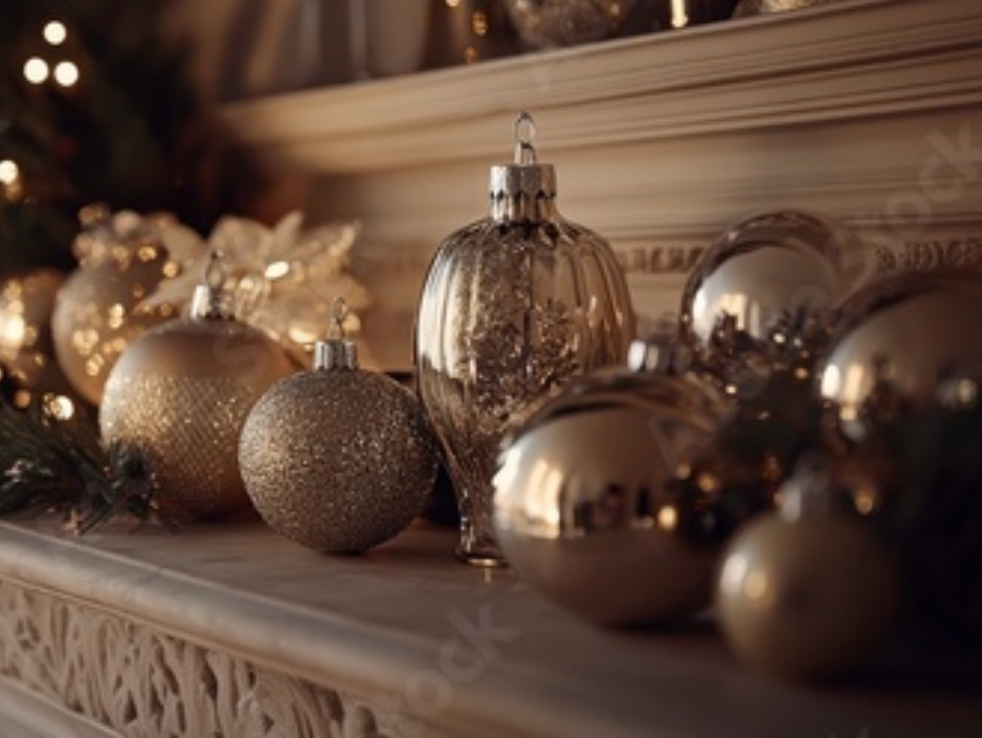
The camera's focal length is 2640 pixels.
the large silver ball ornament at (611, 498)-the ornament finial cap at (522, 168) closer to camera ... the large silver ball ornament
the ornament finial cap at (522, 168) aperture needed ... 1.9 centimetres
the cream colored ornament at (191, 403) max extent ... 9.9 centimetres
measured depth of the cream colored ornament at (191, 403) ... 100.6 centimetres
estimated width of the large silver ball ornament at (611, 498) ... 7.6 centimetres
